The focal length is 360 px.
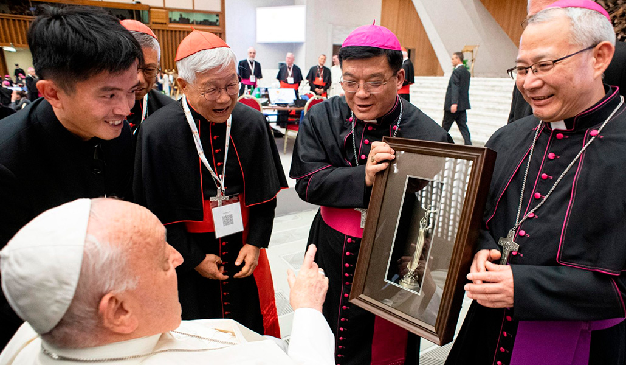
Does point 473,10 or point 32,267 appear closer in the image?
point 32,267

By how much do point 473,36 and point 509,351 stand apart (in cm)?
1517

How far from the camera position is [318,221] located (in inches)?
78.5

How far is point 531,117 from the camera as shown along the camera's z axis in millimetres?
1467

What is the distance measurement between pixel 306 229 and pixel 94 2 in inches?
608

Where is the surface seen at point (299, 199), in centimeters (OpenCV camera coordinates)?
(-19, 24, 495)

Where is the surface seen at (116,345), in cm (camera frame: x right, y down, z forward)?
(-47, 39, 87)

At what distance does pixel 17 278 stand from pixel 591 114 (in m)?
1.64

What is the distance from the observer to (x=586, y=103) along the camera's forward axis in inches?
46.6

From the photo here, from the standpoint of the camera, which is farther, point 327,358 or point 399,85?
point 399,85

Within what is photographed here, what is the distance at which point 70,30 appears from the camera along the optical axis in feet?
4.01

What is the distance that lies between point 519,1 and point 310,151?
1702 cm

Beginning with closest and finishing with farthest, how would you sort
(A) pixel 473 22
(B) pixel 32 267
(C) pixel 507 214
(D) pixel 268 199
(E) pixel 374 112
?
(B) pixel 32 267
(C) pixel 507 214
(E) pixel 374 112
(D) pixel 268 199
(A) pixel 473 22

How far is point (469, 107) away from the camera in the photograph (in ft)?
26.2

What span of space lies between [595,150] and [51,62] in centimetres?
183

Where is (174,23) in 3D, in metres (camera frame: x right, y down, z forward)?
(-6.21, -7.11, 16.31)

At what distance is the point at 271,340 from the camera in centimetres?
116

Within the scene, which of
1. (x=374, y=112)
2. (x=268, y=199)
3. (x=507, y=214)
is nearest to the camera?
(x=507, y=214)

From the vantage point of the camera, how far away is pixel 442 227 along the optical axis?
1.23m

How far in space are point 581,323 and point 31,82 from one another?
30.5 feet

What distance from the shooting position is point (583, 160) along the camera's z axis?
3.88ft

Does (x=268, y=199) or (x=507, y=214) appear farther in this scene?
(x=268, y=199)

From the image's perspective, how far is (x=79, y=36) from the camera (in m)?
1.23
